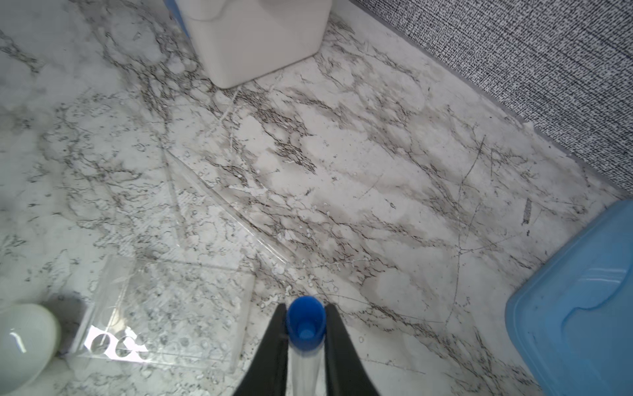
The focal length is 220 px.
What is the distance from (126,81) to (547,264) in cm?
61.9

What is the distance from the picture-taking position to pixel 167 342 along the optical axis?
217 millimetres

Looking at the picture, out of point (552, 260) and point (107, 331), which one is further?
point (552, 260)

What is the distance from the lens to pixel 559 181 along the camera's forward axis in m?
0.347

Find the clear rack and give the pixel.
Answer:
(164,308)

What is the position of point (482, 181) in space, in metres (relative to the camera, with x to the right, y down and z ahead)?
(0.262, -0.012, 0.329)

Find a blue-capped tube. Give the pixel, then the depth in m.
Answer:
(304, 329), 0.085 m

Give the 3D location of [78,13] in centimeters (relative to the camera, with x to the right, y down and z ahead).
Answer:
(-35.3, -25.7, 34.2)

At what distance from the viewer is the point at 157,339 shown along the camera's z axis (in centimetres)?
21.7

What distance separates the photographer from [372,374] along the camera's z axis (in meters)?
0.230

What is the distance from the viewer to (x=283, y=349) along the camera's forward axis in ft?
0.234

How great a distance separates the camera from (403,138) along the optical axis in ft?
1.109

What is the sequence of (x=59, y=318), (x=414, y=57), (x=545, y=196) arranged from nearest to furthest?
(x=59, y=318), (x=545, y=196), (x=414, y=57)

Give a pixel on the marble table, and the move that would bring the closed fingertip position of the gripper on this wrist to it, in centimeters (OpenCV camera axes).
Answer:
(376, 171), offset (9.9, -7.5, 21.8)

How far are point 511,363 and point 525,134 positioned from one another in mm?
328

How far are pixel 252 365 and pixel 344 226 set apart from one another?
22.6 centimetres

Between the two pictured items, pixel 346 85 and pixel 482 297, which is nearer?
pixel 482 297

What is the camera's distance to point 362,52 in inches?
15.37

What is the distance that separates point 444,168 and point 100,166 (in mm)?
459

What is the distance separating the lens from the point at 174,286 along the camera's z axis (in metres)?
0.234
